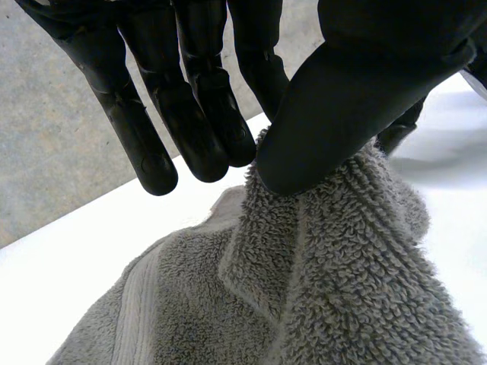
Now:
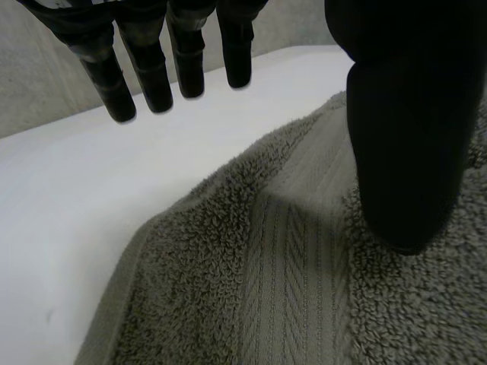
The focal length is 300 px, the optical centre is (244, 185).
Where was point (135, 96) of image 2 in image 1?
[247, 122]
